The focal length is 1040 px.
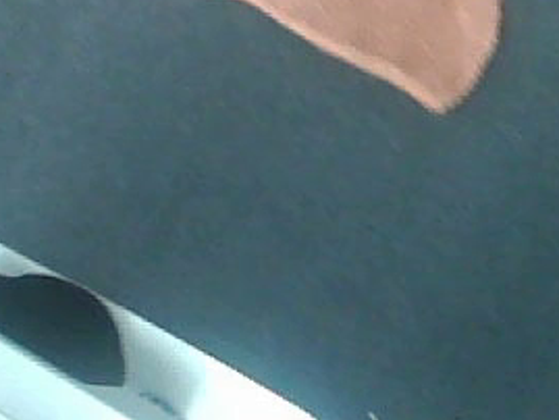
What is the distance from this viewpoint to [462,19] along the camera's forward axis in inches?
14.91

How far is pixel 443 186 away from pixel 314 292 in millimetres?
63

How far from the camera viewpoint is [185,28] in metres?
0.40

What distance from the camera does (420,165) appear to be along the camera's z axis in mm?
387

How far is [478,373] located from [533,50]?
0.393 feet

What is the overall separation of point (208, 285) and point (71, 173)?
70mm

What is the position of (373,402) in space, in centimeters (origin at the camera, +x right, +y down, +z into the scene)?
(3.5, 7.0, 39.6)

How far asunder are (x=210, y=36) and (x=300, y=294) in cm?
10.4

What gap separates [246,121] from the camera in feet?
1.30

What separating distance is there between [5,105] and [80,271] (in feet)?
0.24

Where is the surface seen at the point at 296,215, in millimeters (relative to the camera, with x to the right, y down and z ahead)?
(6, 2, 397)

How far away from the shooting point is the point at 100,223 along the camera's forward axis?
41.1 centimetres

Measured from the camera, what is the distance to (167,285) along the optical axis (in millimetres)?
407

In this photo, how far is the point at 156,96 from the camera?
1.322 feet

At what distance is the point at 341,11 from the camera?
387 mm

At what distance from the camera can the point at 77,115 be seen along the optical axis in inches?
16.11

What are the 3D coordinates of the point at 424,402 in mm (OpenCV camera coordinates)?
(54, 70, 393)

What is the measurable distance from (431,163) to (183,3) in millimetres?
114
